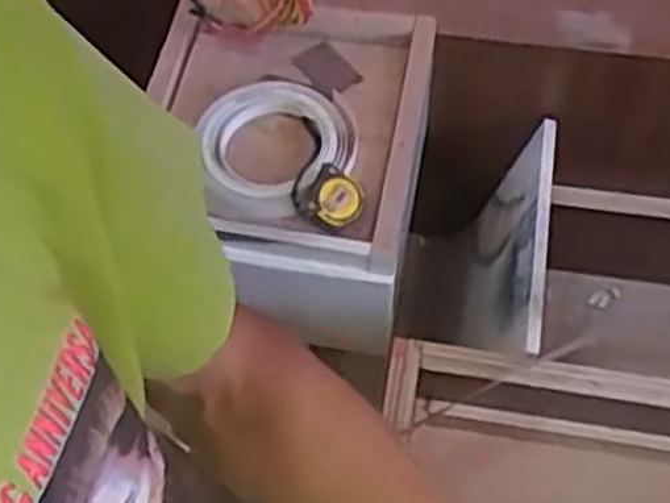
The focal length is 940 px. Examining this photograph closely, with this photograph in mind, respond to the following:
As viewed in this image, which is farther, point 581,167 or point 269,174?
point 581,167

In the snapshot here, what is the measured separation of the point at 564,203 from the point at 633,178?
0.389ft

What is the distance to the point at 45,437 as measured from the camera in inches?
9.95

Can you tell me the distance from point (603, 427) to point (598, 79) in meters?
0.55

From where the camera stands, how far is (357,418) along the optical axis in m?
0.42

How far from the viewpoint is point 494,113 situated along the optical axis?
1615 millimetres

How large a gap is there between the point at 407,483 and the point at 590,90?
1.20 metres

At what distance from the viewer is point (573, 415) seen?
1.23m

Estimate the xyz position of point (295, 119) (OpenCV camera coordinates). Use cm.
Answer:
(-5.0, -16.8, 119.7)

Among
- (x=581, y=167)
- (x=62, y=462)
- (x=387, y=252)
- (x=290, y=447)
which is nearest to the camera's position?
(x=62, y=462)

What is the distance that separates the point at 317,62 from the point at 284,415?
2.997 ft

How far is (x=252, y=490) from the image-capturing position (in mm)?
427

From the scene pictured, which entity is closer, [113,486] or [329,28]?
[113,486]

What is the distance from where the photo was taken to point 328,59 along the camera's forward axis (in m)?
1.28

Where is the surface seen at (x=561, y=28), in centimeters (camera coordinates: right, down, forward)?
(30.3, -29.9, 127.2)

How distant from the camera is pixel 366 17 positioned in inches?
50.75

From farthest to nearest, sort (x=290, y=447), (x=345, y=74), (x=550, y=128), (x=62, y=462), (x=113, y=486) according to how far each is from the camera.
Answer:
(x=550, y=128) → (x=345, y=74) → (x=290, y=447) → (x=113, y=486) → (x=62, y=462)

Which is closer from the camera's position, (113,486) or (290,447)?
(113,486)

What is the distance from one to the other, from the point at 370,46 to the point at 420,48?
6.9 centimetres

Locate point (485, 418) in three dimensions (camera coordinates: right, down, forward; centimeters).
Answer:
(19.8, 22.0, 125.4)

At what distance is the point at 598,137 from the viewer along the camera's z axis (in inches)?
61.18

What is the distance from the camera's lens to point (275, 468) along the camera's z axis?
1.383 feet

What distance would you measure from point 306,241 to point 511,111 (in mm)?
623
